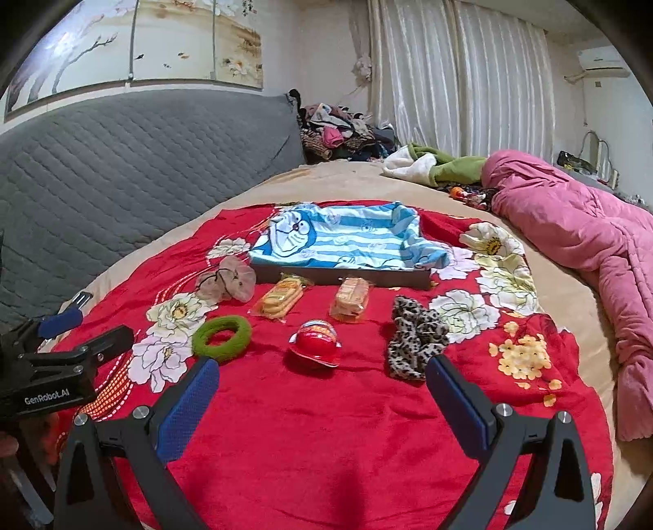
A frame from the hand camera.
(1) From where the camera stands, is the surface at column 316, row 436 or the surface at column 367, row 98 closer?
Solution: the surface at column 316, row 436
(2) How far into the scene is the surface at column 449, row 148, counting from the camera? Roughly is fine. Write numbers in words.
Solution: seven feet
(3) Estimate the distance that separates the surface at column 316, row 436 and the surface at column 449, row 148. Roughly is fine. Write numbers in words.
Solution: nine feet
